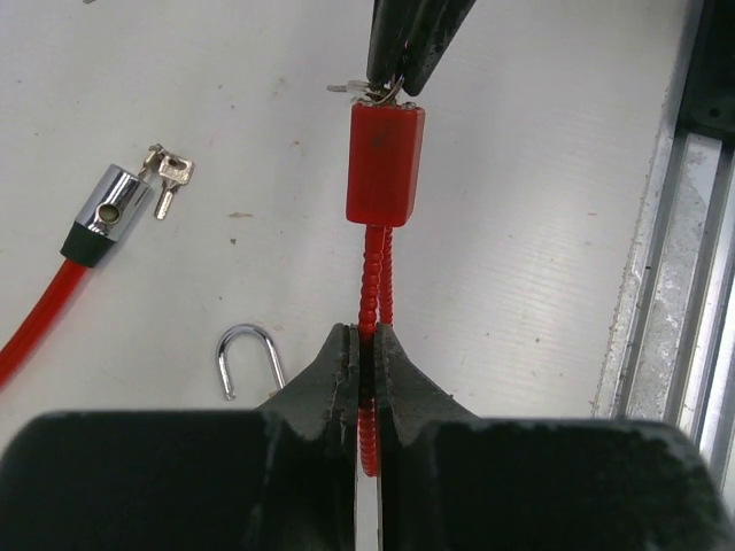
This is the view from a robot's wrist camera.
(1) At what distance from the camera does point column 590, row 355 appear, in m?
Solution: 0.262
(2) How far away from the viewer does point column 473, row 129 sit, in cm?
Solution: 27.9
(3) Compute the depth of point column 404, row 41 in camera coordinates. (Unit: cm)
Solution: 10.7
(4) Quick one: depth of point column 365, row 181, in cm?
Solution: 11.8
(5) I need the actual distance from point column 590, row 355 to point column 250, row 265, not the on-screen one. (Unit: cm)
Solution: 20.8
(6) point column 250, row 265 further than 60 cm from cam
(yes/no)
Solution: No
